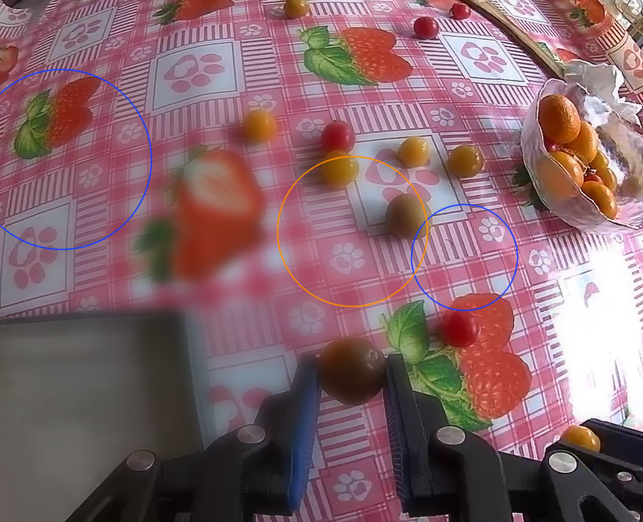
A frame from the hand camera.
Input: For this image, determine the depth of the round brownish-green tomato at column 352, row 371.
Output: Close to 10.8 centimeters.
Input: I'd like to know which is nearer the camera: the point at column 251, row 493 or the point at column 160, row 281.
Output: The point at column 251, row 493, by the look of it.
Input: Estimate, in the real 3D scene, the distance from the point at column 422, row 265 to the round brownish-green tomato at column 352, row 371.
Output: roughly 11.7 centimeters
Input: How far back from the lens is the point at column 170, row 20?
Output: Roughly 26.8 centimeters from the viewpoint.
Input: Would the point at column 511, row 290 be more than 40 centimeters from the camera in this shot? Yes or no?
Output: no
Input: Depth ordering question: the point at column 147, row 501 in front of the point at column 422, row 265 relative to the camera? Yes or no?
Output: yes
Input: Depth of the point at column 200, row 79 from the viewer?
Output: 24.1 centimeters.
